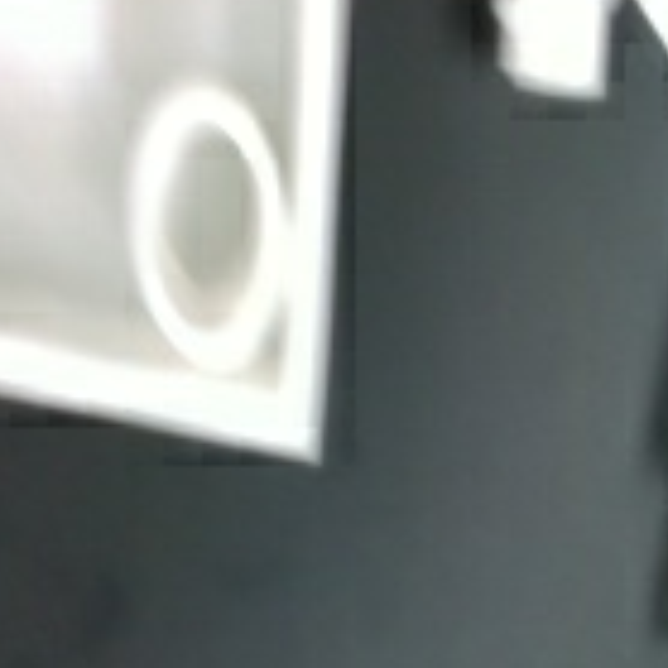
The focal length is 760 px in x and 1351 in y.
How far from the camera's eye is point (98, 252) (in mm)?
186

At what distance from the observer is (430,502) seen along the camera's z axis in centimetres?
20.8

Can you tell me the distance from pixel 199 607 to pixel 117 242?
60 mm

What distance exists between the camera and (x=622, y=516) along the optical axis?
216 millimetres

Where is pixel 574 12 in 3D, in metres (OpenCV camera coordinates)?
(0.051, -0.039, 0.168)

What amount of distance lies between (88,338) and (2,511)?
47 millimetres

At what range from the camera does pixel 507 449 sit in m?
0.208

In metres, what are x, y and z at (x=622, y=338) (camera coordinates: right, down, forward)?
(0.076, 0.001, 0.208)

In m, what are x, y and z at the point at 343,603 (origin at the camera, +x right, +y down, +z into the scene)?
(0.003, 0.042, 0.209)

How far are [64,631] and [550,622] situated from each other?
0.135 m

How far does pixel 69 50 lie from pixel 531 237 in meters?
0.119

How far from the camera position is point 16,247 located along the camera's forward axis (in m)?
0.184

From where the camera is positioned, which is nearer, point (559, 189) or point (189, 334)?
point (189, 334)

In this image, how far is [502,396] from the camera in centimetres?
20.6

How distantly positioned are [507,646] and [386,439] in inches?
1.97

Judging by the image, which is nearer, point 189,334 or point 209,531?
point 189,334

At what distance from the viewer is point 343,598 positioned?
20.9 cm

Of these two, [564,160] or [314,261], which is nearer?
[314,261]

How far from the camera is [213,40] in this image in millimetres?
183

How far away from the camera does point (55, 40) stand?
0.588 feet
